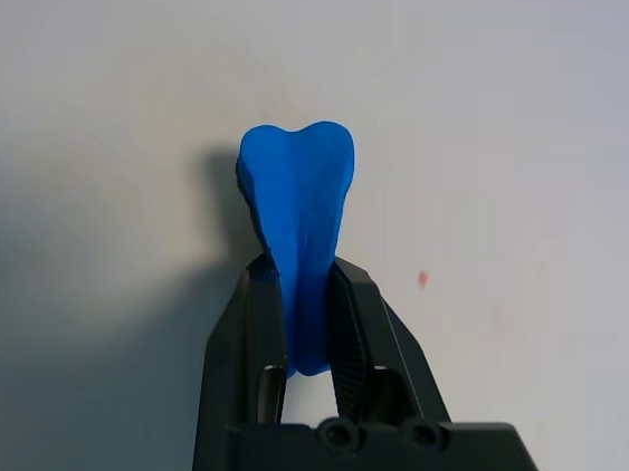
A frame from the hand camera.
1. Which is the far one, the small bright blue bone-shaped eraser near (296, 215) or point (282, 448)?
the small bright blue bone-shaped eraser near (296, 215)
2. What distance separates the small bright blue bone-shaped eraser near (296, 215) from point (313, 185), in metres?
0.011 m
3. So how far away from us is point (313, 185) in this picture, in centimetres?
13.1 cm
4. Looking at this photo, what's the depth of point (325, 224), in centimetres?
12.9 cm
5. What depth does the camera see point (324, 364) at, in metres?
0.132 m
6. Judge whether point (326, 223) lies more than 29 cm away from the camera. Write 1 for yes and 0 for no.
0
